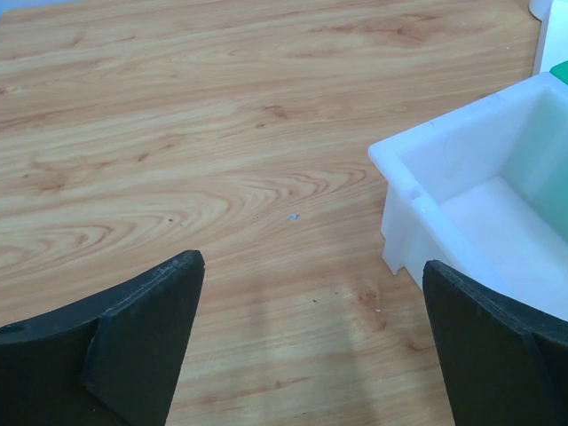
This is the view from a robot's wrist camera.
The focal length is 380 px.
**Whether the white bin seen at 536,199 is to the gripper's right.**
Yes.

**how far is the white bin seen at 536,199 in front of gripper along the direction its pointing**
9.0 centimeters.

